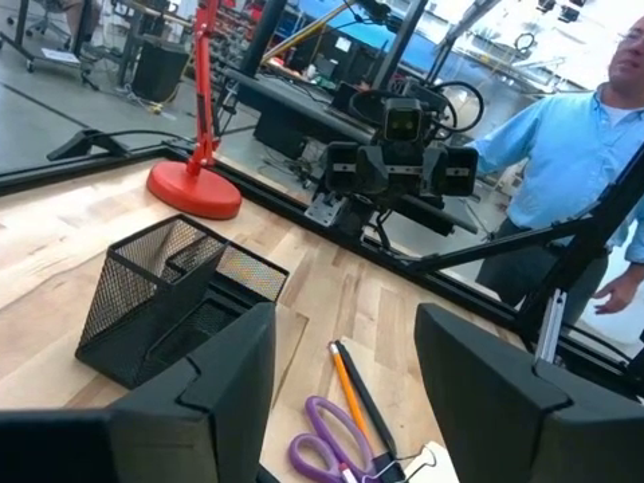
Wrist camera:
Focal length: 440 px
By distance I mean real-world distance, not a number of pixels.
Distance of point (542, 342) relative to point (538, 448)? roughly 72.3 centimeters
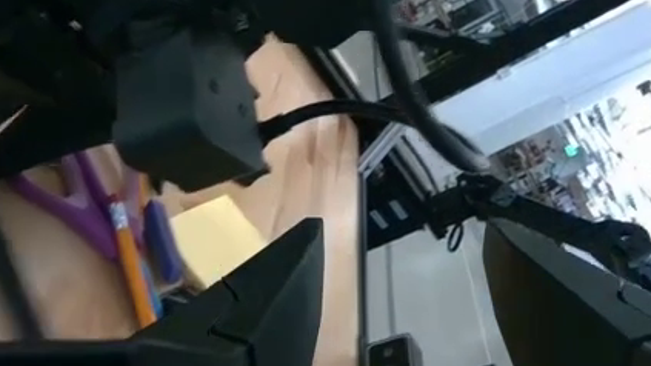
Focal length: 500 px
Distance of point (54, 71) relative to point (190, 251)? roughly 17.5 centimeters
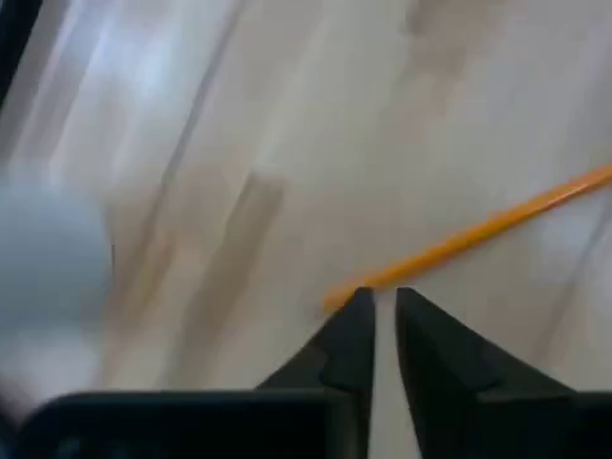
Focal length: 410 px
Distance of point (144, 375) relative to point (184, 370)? roughly 2.5 centimeters
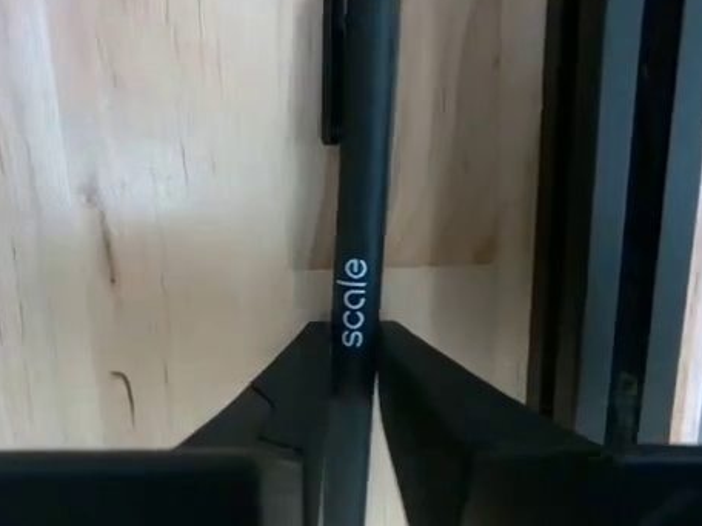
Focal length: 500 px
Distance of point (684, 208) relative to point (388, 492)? roughly 8.1 centimeters
